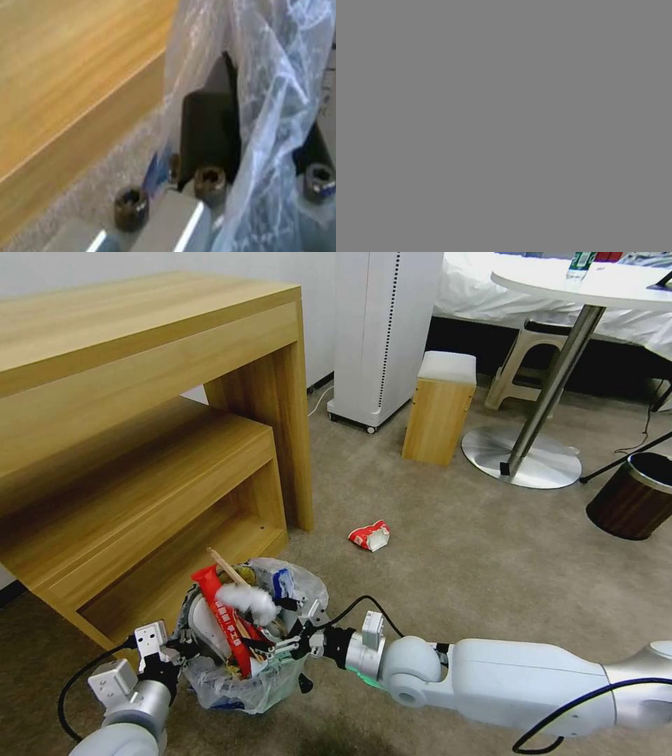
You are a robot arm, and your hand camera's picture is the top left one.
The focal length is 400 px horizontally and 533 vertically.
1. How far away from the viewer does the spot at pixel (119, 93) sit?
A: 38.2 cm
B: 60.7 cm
A
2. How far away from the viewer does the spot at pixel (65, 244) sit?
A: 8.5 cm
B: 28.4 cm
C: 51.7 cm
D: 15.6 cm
A
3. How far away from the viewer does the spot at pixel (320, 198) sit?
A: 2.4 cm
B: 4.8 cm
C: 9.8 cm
C
